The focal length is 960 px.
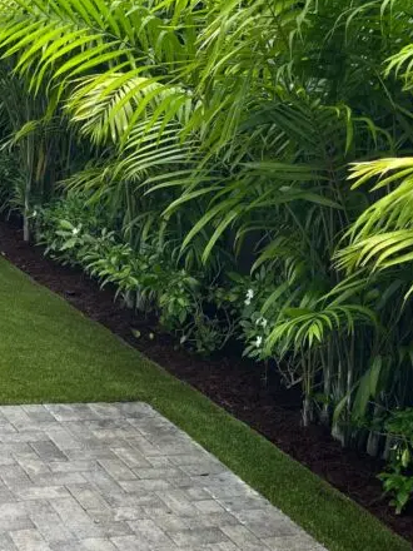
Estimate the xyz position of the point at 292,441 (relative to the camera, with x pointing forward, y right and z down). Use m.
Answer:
(4.19, 0.37, 0.73)

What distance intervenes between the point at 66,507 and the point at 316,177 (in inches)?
56.9

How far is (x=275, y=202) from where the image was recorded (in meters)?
3.48

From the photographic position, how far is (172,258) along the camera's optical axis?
512cm

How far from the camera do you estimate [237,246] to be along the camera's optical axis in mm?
4227

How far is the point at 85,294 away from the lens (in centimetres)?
613

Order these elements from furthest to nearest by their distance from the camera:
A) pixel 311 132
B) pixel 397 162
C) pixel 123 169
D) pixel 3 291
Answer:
pixel 3 291 > pixel 123 169 > pixel 311 132 > pixel 397 162

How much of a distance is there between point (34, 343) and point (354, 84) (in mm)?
2402

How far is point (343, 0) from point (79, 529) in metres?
1.94

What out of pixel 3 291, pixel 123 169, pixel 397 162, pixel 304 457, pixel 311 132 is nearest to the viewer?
pixel 397 162

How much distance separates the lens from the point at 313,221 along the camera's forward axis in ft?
12.2

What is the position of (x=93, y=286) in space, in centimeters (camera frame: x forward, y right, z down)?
(630, -74, 7)

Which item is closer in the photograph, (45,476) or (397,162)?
(397,162)

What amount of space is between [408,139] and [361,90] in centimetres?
26

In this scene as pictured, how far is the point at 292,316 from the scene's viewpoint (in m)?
3.39

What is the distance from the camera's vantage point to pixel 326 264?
12.2 feet

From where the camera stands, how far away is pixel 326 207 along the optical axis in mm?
3633

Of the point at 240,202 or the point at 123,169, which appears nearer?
the point at 240,202

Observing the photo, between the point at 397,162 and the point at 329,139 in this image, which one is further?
the point at 329,139

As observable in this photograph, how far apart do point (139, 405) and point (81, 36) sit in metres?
1.66

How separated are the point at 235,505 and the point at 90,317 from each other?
242 cm

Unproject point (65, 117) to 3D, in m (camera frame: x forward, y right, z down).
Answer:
(5.99, -0.87, -0.98)

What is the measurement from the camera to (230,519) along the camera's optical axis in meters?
3.41
